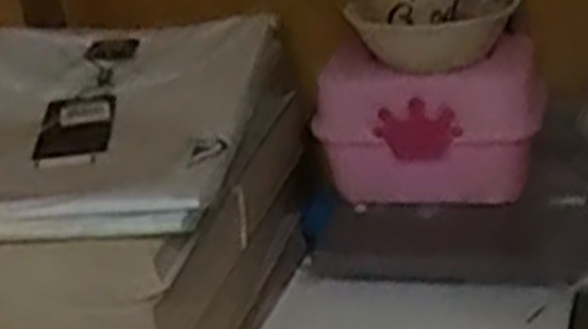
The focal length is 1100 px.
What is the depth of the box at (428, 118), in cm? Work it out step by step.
Edges: (311, 119), (542, 118)
True size ≈ 18.4 cm
Size in the image = √((542 - 311)² + (119 - 118)²) = 231 px
Distance from the camera = focal length · true size / size in the image = 1100 · 18.4 / 231 = 87.6 cm
